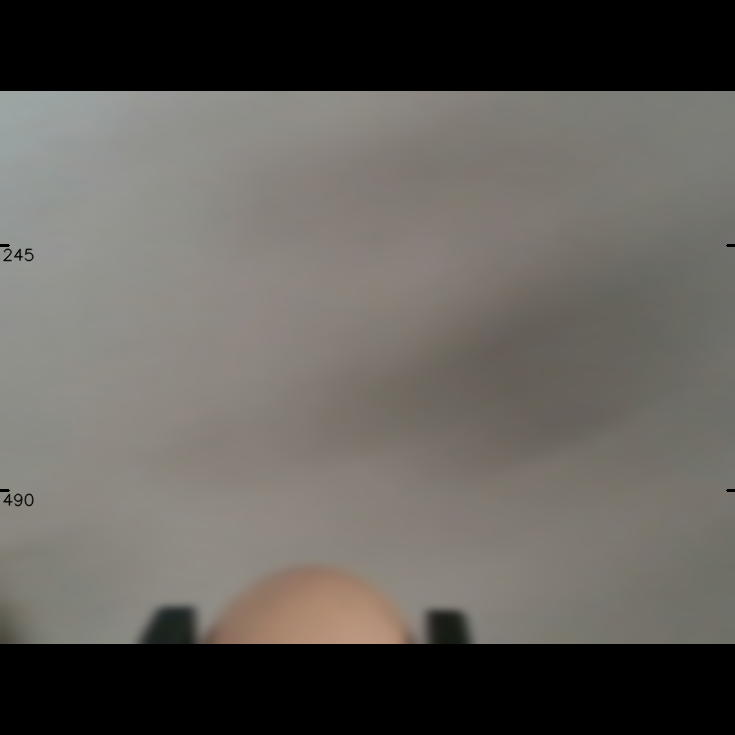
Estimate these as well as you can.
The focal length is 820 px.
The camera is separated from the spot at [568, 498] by 31.4 centimetres.
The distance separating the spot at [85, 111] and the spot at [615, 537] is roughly 24.6 centimetres.
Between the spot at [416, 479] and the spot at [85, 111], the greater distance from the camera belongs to the spot at [416, 479].
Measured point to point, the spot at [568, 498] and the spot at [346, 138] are 15.8 centimetres apart.
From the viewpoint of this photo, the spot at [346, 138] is 26.6 centimetres away.
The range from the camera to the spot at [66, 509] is 30.0 centimetres.
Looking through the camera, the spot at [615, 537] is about 32.2 centimetres away.
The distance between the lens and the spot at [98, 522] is 30.3 centimetres.
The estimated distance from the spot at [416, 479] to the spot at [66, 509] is 12.9 centimetres.
